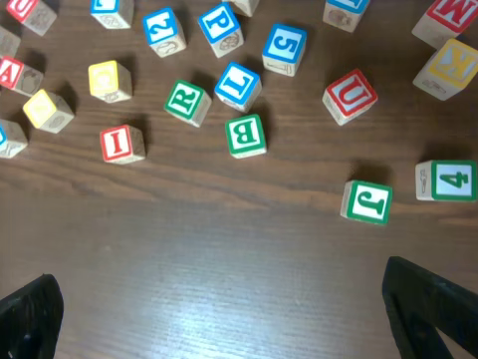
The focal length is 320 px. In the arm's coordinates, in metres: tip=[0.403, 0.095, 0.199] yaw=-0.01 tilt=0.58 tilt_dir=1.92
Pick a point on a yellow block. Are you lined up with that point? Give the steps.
Yellow block: pixel (457, 64)
Where the gripper would land: (263, 241)
Gap right in the image ≈ 0.149 m
Gap up in the image ≈ 0.138 m
Image right, in the arm's axes = (cos(yaw), sin(yaw)) = (cos(-0.01), sin(-0.01)) = (1.000, -0.010)
Image up, in the arm's axes = (-sin(yaw), cos(yaw)) = (0.010, 1.000)
Move = gap right × image right + gap up × image up = 0.149 × (1.000, -0.010) + 0.138 × (0.010, 1.000) = (0.150, 0.137) m
New position = tip + move = (0.403, 0.095) + (0.150, 0.137) = (0.553, 0.232) m
Length of the move = √(0.150² + 0.137²) = 0.203 m
Lined up (within 0.02 m)? 0.203 ≥ 0.02, so no
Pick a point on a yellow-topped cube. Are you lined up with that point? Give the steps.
Yellow-topped cube: pixel (110, 76)
Where the gripper would land: (263, 241)
Gap right in the image ≈ -0.141 m
Gap up in the image ≈ 0.155 m
Image right, in the arm's axes = (cos(yaw), sin(yaw)) = (cos(-0.01), sin(-0.01)) = (1.000, -0.010)
Image up, in the arm's axes = (-sin(yaw), cos(yaw)) = (0.010, 1.000)
Move = gap right × image right + gap up × image up = -0.141 × (1.000, -0.010) + 0.155 × (0.010, 1.000) = (-0.139, 0.156) m
New position = tip + move = (0.403, 0.095) + (-0.139, 0.156) = (0.264, 0.251) m
Length of the move = √((-0.139)² + 0.156²) = 0.209 m
Lined up (within 0.02 m)? 0.209 ≥ 0.02, so no
